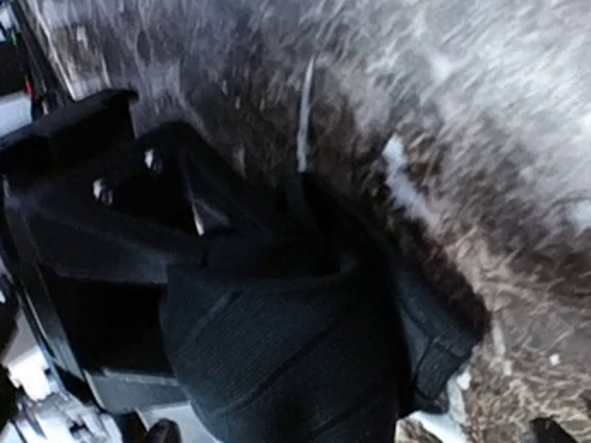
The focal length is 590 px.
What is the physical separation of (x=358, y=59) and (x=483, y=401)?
0.081m

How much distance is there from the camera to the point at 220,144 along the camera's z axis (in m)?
0.195

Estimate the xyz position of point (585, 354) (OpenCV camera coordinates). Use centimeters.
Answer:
(5.1, 2.5, 9.4)

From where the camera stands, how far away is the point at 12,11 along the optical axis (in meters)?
0.540

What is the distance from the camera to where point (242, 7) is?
0.498ft

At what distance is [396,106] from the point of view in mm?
114

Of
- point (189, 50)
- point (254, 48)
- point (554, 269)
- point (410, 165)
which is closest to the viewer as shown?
point (554, 269)

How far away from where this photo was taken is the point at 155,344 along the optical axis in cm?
17.0

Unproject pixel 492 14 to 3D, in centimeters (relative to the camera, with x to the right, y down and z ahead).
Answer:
(3.1, -3.3, 8.5)

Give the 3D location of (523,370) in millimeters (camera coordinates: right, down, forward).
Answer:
(45, 31, 109)

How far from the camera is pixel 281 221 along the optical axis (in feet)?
0.510

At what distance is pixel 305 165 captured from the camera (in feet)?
0.499

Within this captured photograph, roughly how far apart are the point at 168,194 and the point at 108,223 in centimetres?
3.4

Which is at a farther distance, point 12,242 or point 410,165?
point 12,242

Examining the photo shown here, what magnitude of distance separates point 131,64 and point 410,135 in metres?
0.181

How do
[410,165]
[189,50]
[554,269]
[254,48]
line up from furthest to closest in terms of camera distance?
[189,50] > [254,48] > [410,165] > [554,269]

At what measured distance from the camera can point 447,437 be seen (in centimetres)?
14.2

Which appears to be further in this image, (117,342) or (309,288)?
(117,342)

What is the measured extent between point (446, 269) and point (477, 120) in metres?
0.035

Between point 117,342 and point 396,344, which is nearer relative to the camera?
point 396,344

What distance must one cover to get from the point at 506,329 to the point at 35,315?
0.145 metres

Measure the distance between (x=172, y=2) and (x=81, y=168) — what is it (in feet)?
0.226

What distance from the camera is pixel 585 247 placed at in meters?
0.086
